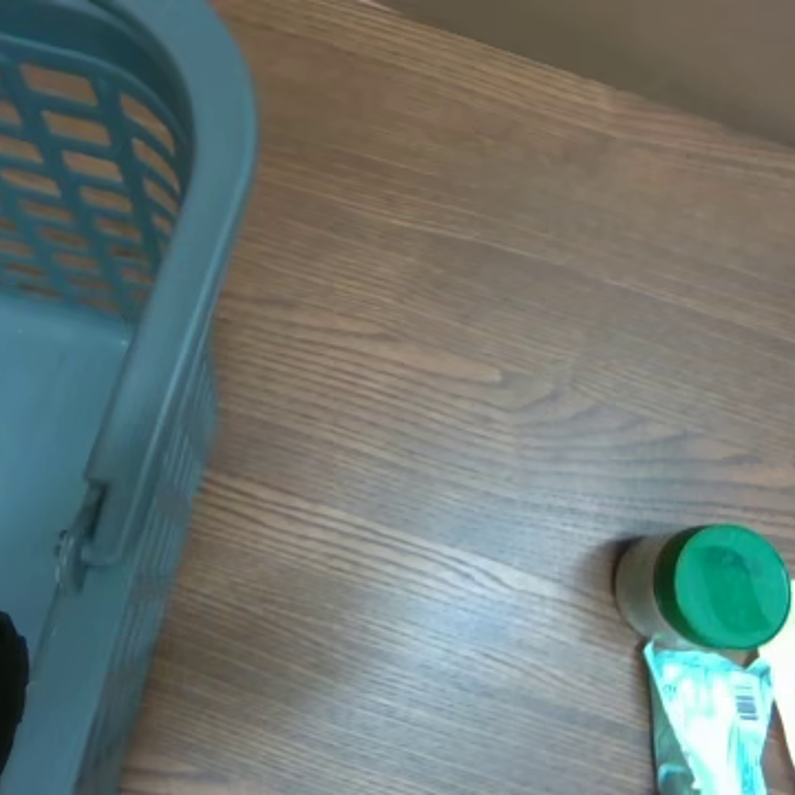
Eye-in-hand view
real distance the pale green pouch located at <709, 694> to the jar located at <701, 577> ... 0.094m
the jar width estimate ... 0.060m
max dimension of the jar ... 0.098m
